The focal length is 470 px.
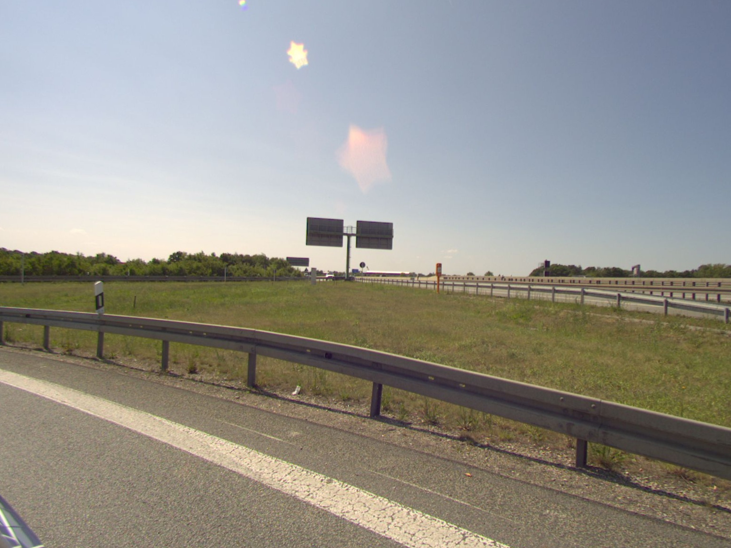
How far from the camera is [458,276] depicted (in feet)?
172

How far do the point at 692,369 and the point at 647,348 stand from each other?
2198mm

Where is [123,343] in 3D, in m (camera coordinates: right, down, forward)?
(-5.16, 1.45, 10.12)

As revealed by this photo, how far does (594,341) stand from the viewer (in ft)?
31.5

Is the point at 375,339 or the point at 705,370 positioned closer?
the point at 705,370

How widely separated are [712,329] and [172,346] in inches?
456

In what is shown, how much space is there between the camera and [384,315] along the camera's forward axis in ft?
51.9

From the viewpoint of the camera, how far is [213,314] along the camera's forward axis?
16.6 meters

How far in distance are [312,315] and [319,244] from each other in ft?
190

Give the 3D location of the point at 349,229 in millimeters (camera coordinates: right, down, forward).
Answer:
(-2503, -6679, 72552)

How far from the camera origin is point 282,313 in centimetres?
1563

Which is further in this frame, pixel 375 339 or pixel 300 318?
pixel 300 318

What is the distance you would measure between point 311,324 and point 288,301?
882 centimetres

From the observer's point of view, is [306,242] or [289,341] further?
[306,242]

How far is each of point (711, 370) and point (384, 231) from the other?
68955 millimetres

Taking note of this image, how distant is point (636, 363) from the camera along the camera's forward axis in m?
7.21

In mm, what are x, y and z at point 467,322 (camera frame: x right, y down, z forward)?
(2921, 1347, 13435)

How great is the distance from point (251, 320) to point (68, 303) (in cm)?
1363

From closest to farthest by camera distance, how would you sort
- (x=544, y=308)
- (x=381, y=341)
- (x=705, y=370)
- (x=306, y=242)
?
1. (x=705, y=370)
2. (x=381, y=341)
3. (x=544, y=308)
4. (x=306, y=242)

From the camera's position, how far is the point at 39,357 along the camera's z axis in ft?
27.4

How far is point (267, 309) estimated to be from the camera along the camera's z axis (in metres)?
17.8

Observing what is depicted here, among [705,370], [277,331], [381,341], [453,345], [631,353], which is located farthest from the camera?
[277,331]

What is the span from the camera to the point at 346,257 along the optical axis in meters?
73.2
